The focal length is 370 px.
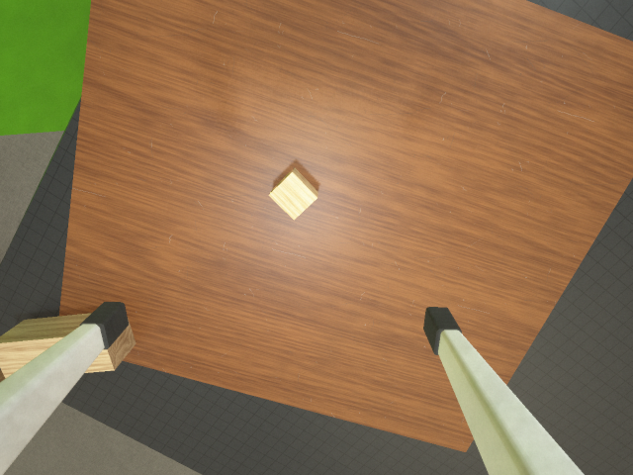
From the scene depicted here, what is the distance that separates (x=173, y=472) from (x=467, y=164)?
193.3 cm

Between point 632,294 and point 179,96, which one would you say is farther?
point 632,294

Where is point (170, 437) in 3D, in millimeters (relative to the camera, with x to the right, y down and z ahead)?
(-163, 224, 410)

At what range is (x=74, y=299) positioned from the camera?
0.354 meters

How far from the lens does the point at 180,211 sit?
32.3 cm

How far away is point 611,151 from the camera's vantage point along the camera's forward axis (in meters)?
0.301

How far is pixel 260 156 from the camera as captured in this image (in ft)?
1.007

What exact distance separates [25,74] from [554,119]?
0.865m

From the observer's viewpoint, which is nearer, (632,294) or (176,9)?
(176,9)

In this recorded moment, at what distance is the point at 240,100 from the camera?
29.3 cm

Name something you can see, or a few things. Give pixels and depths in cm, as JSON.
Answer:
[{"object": "block", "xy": [294, 193], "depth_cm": 29.2}]

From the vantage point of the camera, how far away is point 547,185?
311mm

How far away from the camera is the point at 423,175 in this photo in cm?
31.0

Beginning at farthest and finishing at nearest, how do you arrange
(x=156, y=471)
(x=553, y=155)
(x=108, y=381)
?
(x=156, y=471) → (x=108, y=381) → (x=553, y=155)

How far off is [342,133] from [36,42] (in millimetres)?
700

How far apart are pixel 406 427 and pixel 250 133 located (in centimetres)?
34.2

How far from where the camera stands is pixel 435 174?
309 millimetres

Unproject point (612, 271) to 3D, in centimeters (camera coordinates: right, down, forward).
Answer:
(27.1, 3.1, 33.6)
